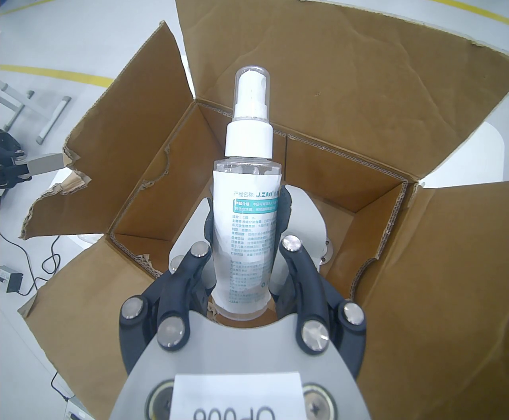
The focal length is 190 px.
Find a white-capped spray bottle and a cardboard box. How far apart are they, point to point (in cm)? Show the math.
White-capped spray bottle: at (246, 179), depth: about 10.3 cm
Cardboard box: at (373, 98), depth: about 15.3 cm
Difference in the image plane: about 13.5 cm
Depth difference = 15.3 - 10.3 = 5.0 cm
Straight-line distance = sqrt(difference in the image plane^2 + depth difference^2) = sqrt(13.5^2 + 5.0^2) = 14.4 cm
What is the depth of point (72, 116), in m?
1.47
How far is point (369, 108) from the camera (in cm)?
16.1
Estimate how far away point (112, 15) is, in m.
1.52
